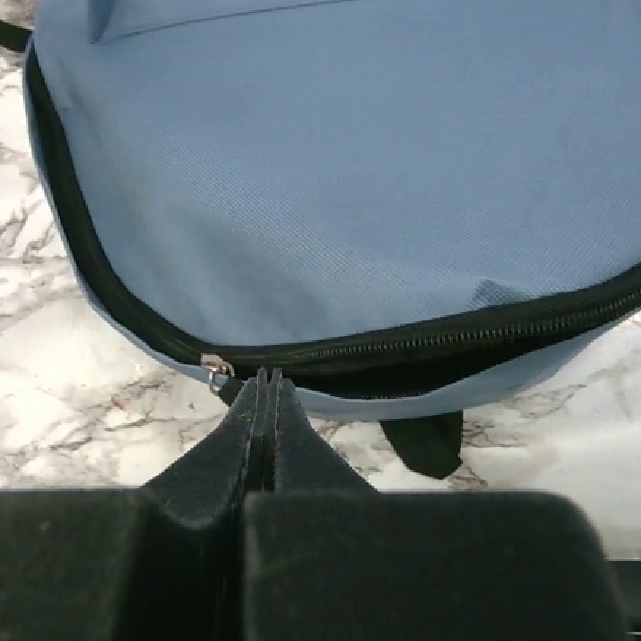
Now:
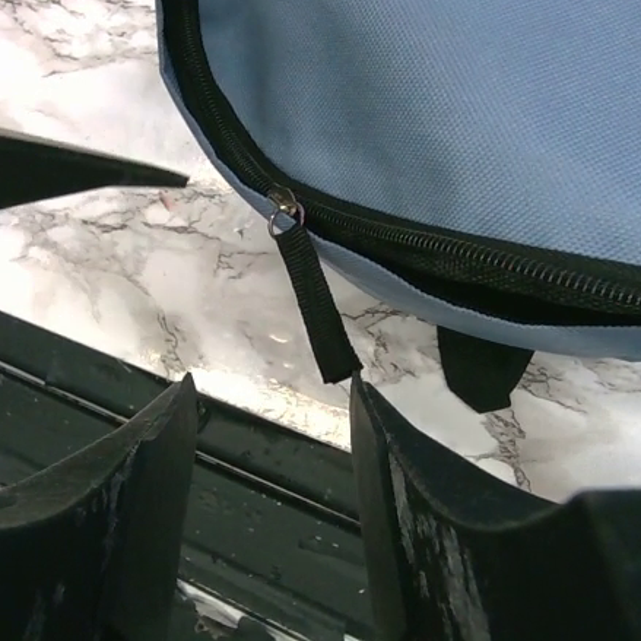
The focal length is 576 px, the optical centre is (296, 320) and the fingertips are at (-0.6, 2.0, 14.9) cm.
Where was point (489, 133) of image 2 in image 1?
[332, 264]
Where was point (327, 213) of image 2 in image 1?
[249, 361]
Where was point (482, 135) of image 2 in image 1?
[327, 266]
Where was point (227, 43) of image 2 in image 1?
[132, 263]
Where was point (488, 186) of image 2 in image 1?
[346, 298]
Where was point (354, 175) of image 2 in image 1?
[257, 325]
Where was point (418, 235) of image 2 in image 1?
[316, 350]
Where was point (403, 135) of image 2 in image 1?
[278, 285]
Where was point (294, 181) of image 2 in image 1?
[217, 347]
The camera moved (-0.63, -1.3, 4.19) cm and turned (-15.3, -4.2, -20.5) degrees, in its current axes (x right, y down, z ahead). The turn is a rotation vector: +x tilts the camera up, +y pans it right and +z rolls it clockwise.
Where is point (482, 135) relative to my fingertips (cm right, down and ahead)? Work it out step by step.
Match in image 1: (327, 266)
Lens distortion: small
Corrected for the turn = (327, 266) rotated by (15.3, 4.2, 20.5) degrees = (419, 129)
Disparity in x = 419 − 482 = -63 px
Pixels from centre = 419 − 296 = 123 px
Depth = (focal length × move right − pixels from centre × move ahead) / disparity = (576 × (-0.63) − 123 × 4.19) / (-63) = (-362.88 − 515.37) / (-63) = -878.25 / (-63) = 13.9 cm
Right of the camera = (x − centre x) × depth / focal length = (482 − 296) × 13.9 / 576 = 4.5 cm
Down from the camera = (y − centre y) × depth / focal length = (135 − 320) × 13.9 / 576 = -4.5 cm
Offset = (right, down, depth) − fingertips = (4.5, -4.5, 13.9) − (-0.6, 2.0, 14.9) = (5.1, -6.5, -1.0) cm
Is that point where the fingertips would close? no
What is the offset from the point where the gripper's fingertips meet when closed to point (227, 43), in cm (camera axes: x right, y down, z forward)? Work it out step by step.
Match in image 1: (132, 263)
Lens distortion: small, but the parallax is too slight for a reliable depth
Depth by eye ≈ 19.3 cm
Right of the camera = (x − centre x) × depth / focal length = (227 − 296) × 19.3 / 576 = -2.3 cm
Down from the camera = (y − centre y) × depth / focal length = (43 − 320) × 19.3 / 576 = -9.3 cm
Offset = (right, down, depth) − fingertips = (-2.3, -9.3, 19.3) − (-0.6, 2.0, 14.9) = (-1.7, -11.3, 4.4) cm
Is that point where the fingertips would close? no
